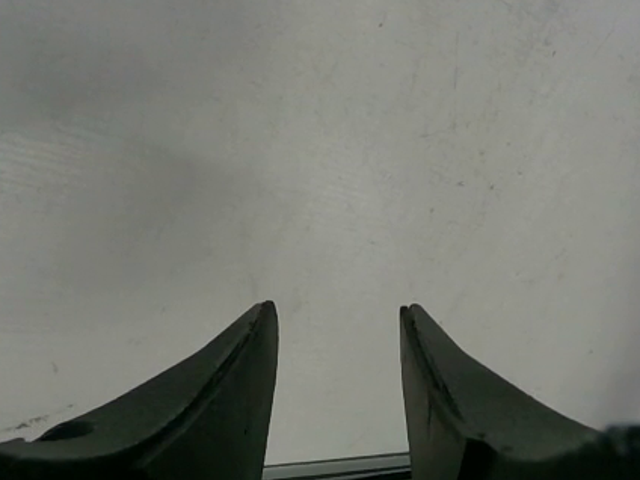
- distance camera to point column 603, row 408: 54.1 cm.
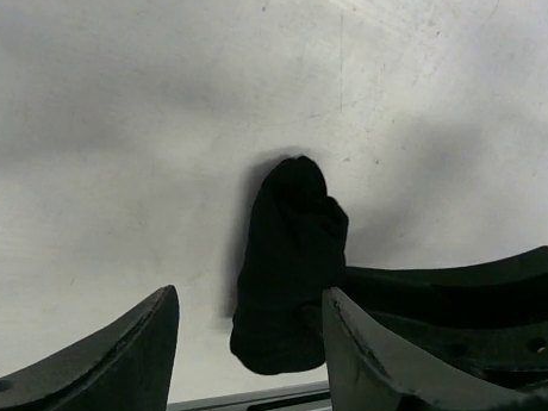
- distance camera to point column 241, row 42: 20.0 cm.
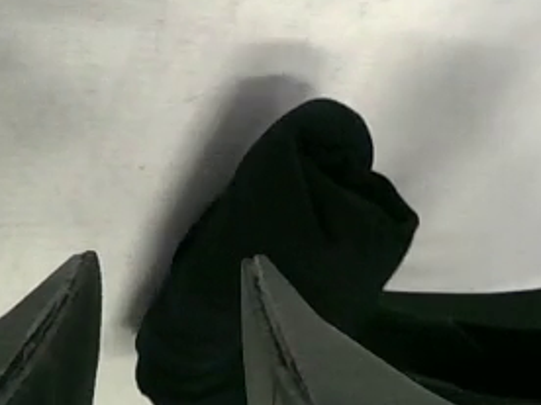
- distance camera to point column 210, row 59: 21.9 cm.
